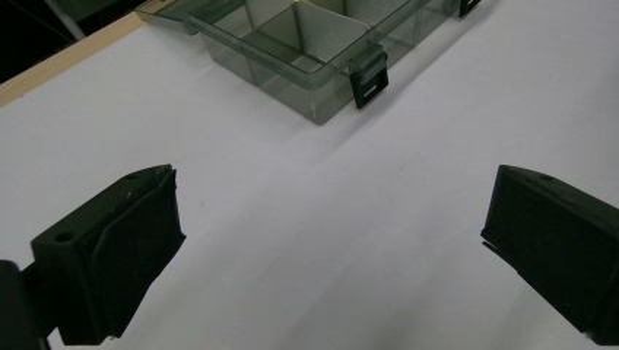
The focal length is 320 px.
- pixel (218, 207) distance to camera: 17.6 centimeters
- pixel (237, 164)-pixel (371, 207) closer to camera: pixel (371, 207)
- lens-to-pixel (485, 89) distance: 19.3 centimeters
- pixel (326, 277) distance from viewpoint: 14.4 centimeters
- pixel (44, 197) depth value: 20.2 centimeters
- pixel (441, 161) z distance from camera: 16.9 centimeters
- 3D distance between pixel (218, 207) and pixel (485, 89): 17.4 centimeters
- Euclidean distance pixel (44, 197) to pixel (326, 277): 19.0 centimeters
